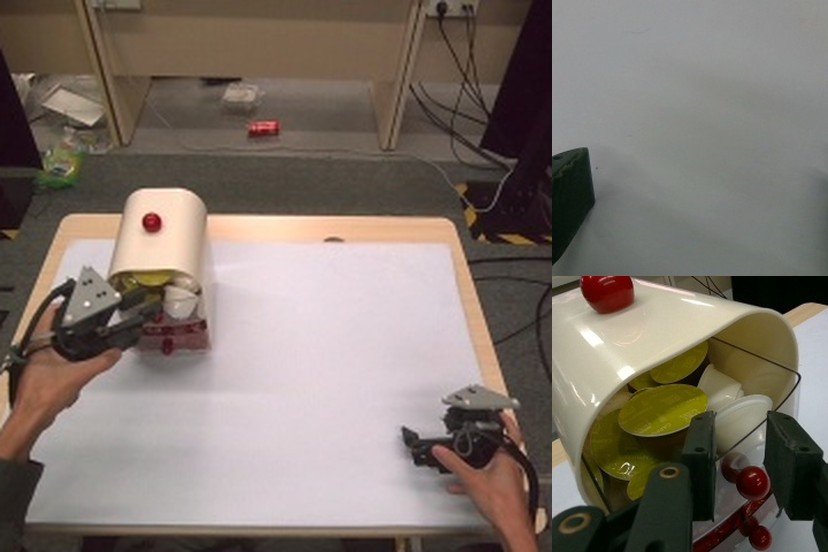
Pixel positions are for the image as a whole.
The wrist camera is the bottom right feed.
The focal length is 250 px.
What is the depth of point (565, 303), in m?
0.164
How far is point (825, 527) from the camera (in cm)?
7.1
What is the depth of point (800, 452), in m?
0.073
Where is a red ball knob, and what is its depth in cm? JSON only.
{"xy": [606, 290], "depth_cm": 12.3}
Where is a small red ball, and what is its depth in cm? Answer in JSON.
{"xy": [752, 482], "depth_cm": 10.3}
